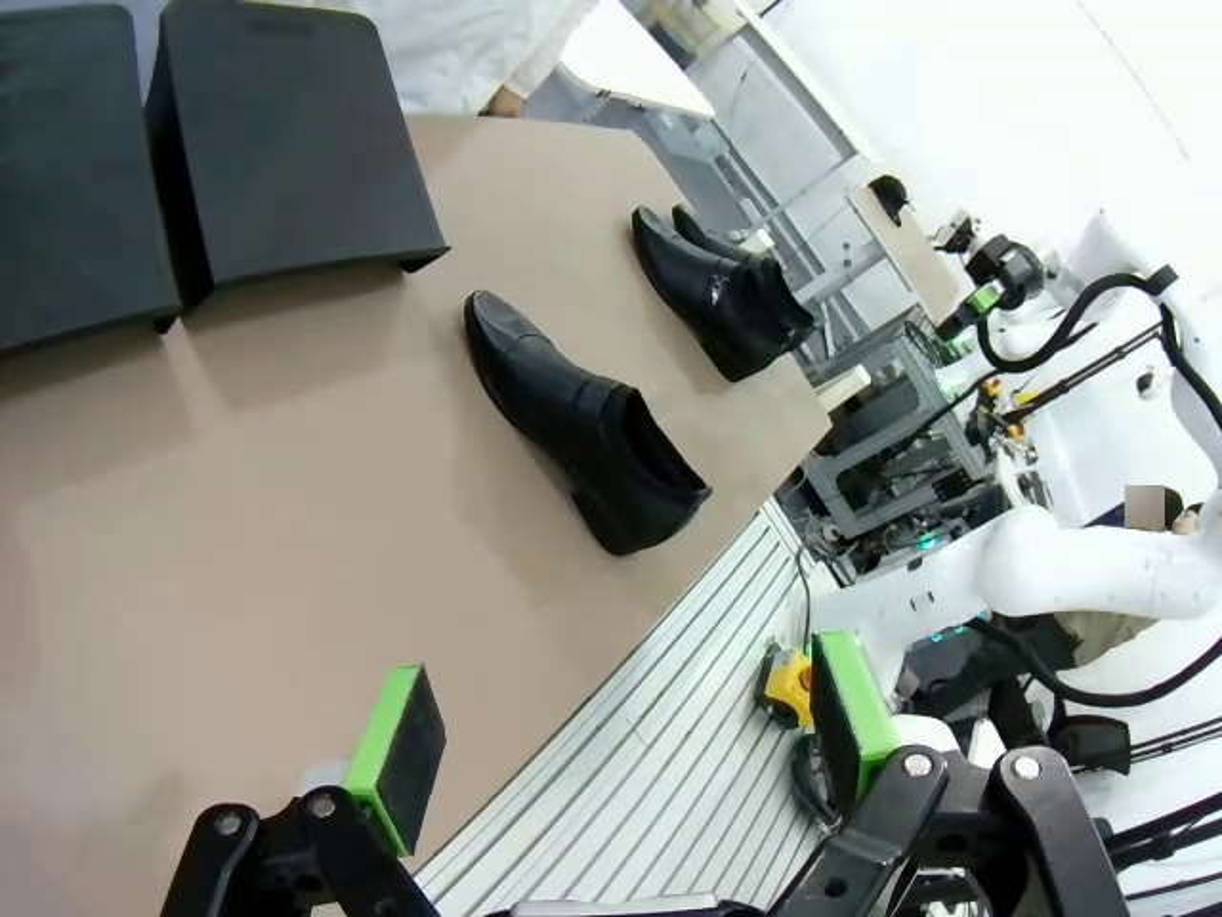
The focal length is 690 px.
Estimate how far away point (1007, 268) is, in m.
0.748
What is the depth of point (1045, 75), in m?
2.578
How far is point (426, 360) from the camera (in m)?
0.558
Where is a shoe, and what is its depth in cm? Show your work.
Pixel: (638, 491)
Endpoints: (487, 292), (670, 535)
Size in the image = sqrt((670 - 487)^2 + (535 - 292)^2) = 304 px
Physical size ≈ 26.8 cm
Depth = focal length * physical size / size in the image = 690 * 26.8 / 304 = 60.8 cm
